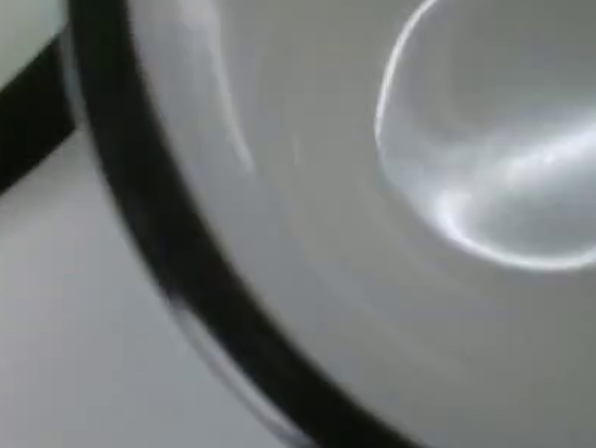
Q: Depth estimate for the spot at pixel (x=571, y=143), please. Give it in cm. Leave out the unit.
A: 13.6
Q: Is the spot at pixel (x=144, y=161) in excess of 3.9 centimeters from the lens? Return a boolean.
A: true
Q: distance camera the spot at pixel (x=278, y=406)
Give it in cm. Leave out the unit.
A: 8.7
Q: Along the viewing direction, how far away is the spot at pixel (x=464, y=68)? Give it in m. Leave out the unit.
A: 0.136
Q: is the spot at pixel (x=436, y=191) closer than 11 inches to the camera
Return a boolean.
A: true
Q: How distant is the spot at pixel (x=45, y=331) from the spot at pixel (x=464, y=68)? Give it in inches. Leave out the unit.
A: 2.3
